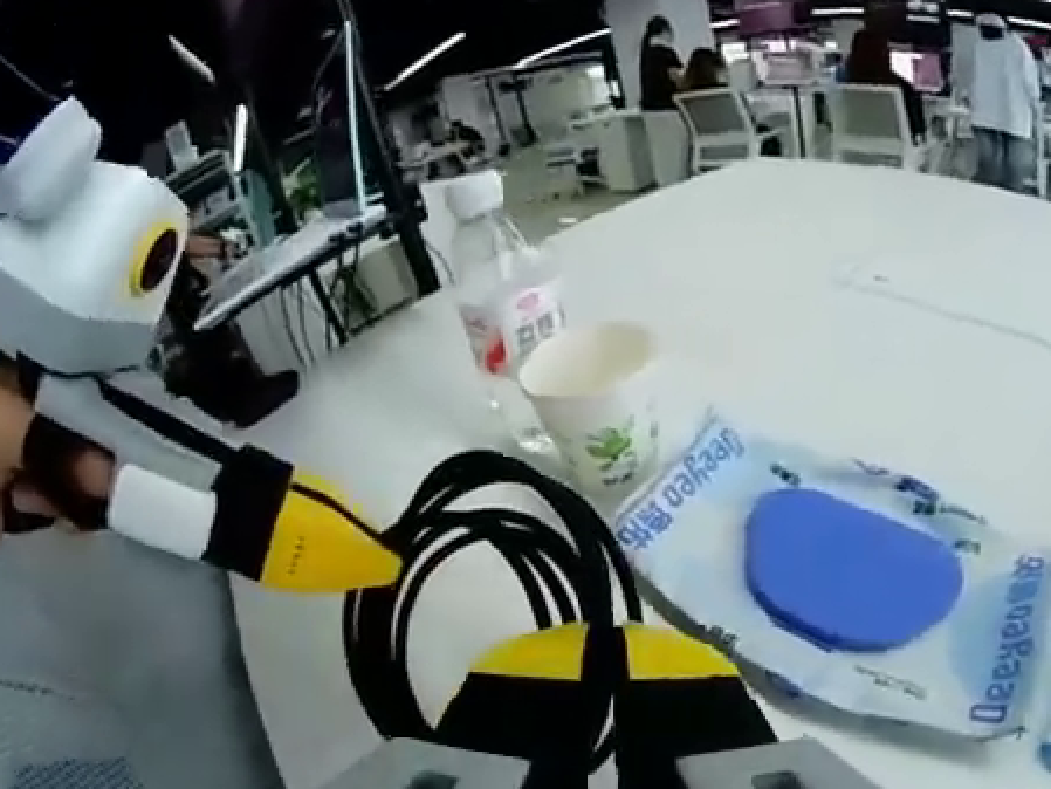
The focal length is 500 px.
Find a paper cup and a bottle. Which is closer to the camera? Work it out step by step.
Paper cup: pixel (612, 389), depth ≈ 22.7 cm
Bottle: pixel (509, 289), depth ≈ 25.9 cm
Compare the depths: 22.7 < 25.9
Closer to the camera: paper cup
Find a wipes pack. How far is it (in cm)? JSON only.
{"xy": [960, 680], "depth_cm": 13.1}
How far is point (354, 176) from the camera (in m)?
0.479
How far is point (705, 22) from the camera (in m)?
4.159
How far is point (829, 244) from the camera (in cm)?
50.7
